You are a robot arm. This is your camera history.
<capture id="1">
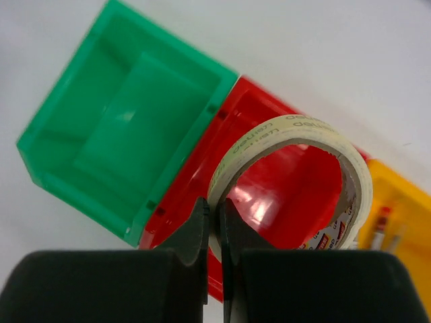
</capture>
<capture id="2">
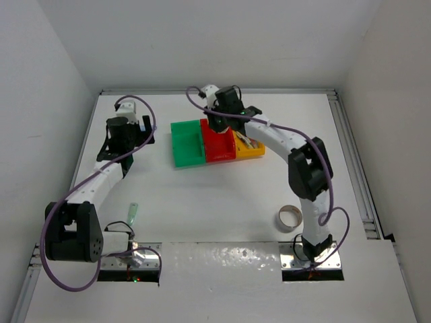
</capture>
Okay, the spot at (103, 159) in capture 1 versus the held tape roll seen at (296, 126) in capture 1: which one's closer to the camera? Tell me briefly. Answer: The nearer one is the held tape roll seen at (296, 126) in capture 1.
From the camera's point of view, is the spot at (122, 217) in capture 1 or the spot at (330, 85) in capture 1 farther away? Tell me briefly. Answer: The spot at (330, 85) in capture 1 is the more distant one.
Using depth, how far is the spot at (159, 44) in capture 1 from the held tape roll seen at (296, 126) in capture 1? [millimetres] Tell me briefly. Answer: That's roughly 155 mm.
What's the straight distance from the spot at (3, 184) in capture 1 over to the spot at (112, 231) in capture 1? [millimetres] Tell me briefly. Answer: Just about 144 mm.
